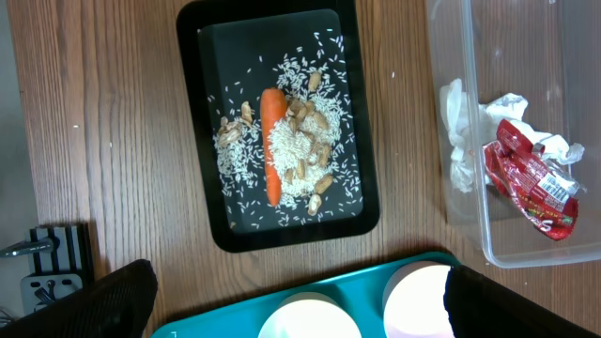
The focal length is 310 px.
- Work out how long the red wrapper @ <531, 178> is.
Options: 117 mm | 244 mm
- 117 mm
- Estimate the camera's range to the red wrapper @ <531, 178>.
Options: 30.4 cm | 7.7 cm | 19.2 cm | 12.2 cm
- 30.4 cm
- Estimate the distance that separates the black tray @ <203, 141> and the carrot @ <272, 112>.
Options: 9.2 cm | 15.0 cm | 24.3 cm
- 9.2 cm
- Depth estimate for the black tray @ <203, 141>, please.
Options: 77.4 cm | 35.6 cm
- 35.6 cm
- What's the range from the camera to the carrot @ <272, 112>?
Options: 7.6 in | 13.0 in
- 13.0 in
